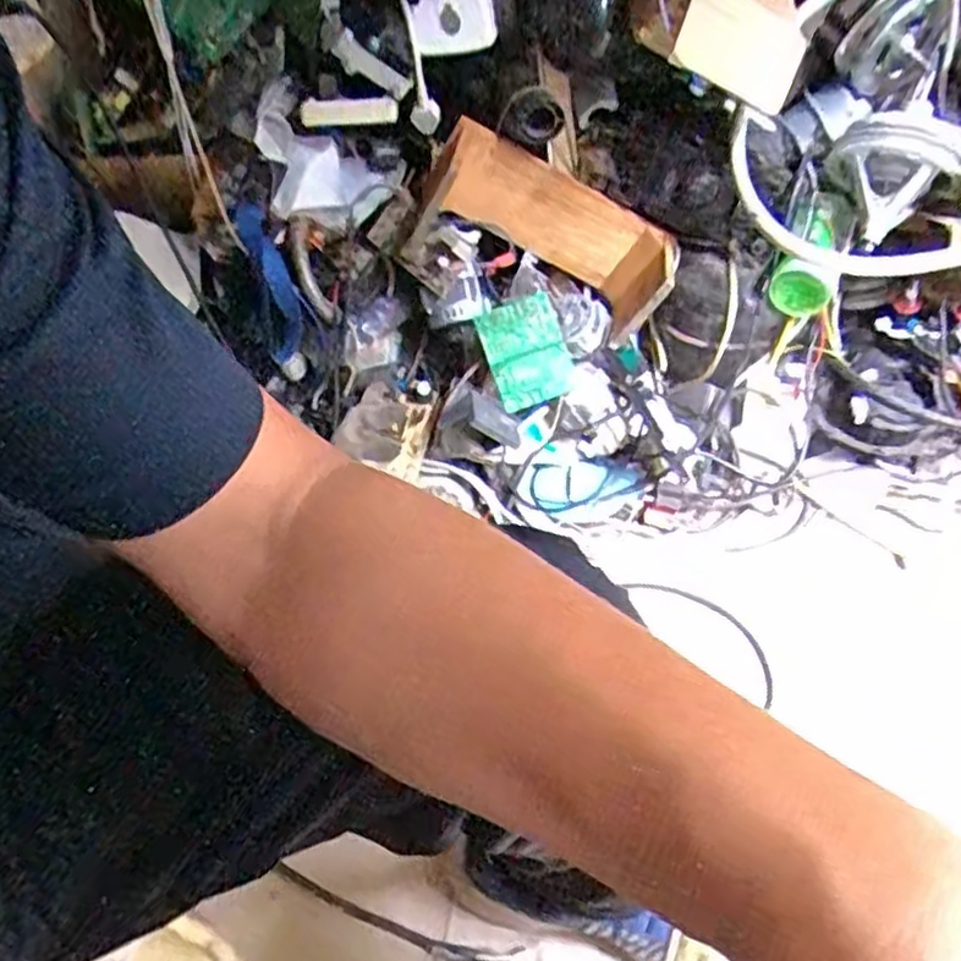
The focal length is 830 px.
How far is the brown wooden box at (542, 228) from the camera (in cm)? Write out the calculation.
Edge pixels: (425, 180), (654, 310)
True span ~ 31.3 cm
Apparent span = sqrt((654 - 425)**2 + (310 - 180)**2) = 263 px
Distance = focal length * true span / apparent span = 830 * 31.3 / 263 = 98.8 cm
